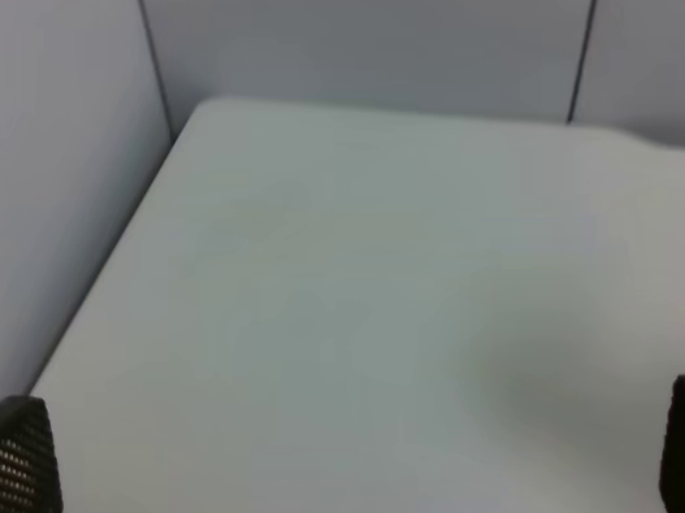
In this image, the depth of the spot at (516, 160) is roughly 0.696 metres.
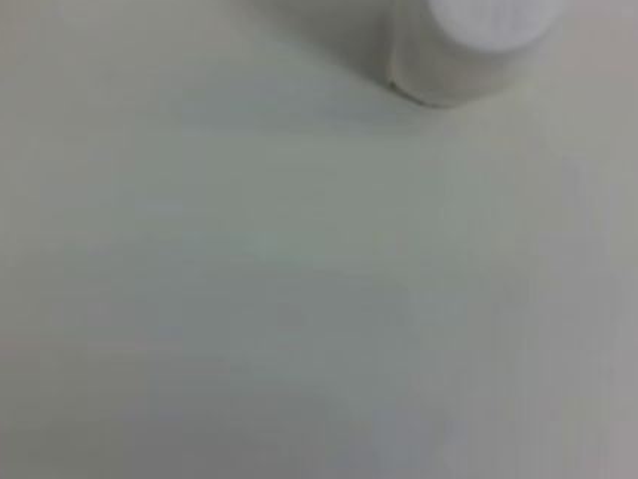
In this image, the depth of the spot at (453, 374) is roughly 0.406 metres.
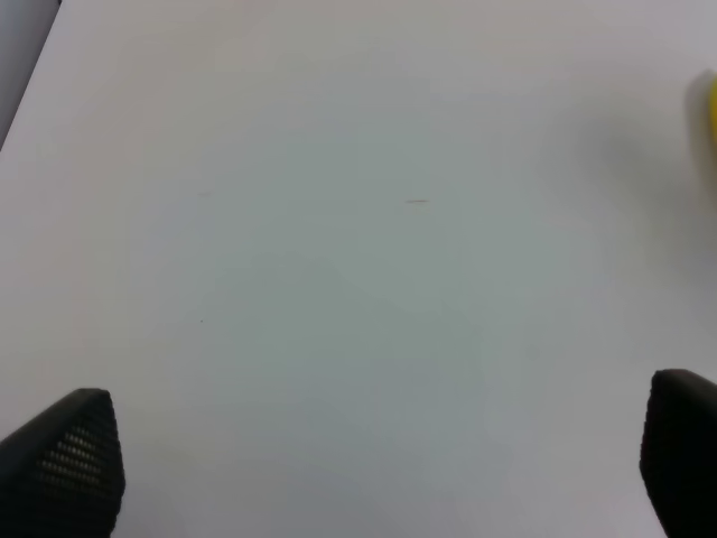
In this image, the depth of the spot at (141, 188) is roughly 0.467 metres.
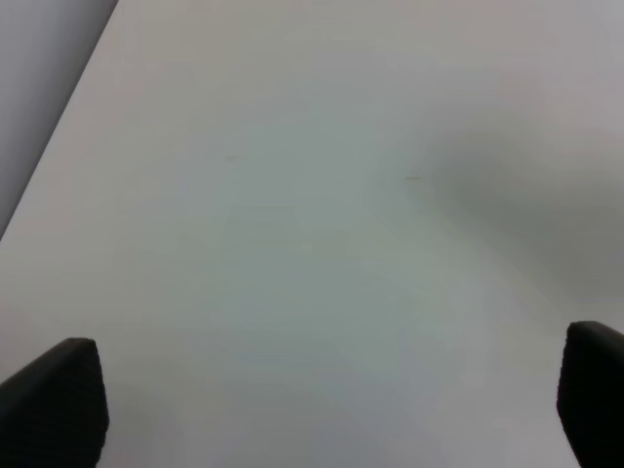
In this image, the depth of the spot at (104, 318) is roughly 0.400 metres.
